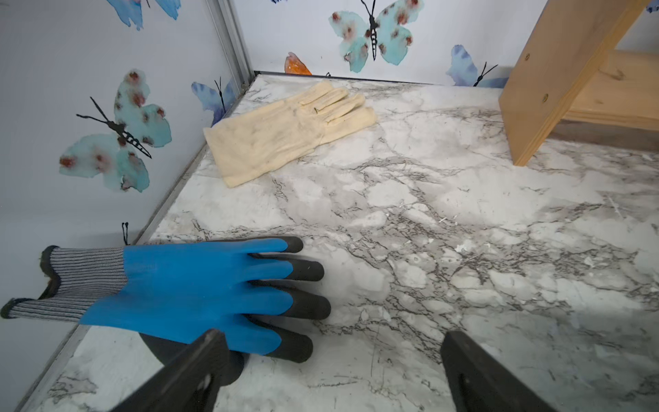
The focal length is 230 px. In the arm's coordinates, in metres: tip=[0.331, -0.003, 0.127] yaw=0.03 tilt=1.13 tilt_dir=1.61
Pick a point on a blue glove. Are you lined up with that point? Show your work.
Blue glove: at (185, 285)
Where the gripper would land, going straight down: (336, 370)
Error right in the picture ≈ -0.131 m
Error up in the picture ≈ 0.058 m
Picture right, in the arm's axes = (cos(yaw), sin(yaw)) = (cos(0.03), sin(0.03)) = (1.000, 0.030)
Picture up, in the arm's axes = (-sin(yaw), cos(yaw)) = (-0.030, 1.000)
Move = error right × picture right + error up × picture up = -0.131 × (1.000, 0.030) + 0.058 × (-0.030, 1.000) = (-0.133, 0.054) m
Target = tip + move = (0.331, -0.003) + (-0.133, 0.054) = (0.198, 0.051) m
Length of the move = √((-0.133)² + 0.054²) = 0.144 m
Lined up (within 0.02 m)? 0.144 ≥ 0.02, so no
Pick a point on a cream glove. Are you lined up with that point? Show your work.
Cream glove: at (285, 132)
Where the gripper would land, going straight down: (336, 370)
Error right in the picture ≈ -0.072 m
Error up in the picture ≈ 0.279 m
Picture right, in the arm's axes = (cos(yaw), sin(yaw)) = (cos(0.03), sin(0.03)) = (1.000, 0.030)
Picture up, in the arm's axes = (-sin(yaw), cos(yaw)) = (-0.030, 1.000)
Move = error right × picture right + error up × picture up = -0.072 × (1.000, 0.030) + 0.279 × (-0.030, 1.000) = (-0.080, 0.277) m
Target = tip + move = (0.331, -0.003) + (-0.080, 0.277) = (0.251, 0.274) m
Length of the move = √((-0.080)² + 0.277²) = 0.288 m
Lined up (within 0.02 m)? 0.288 ≥ 0.02, so no
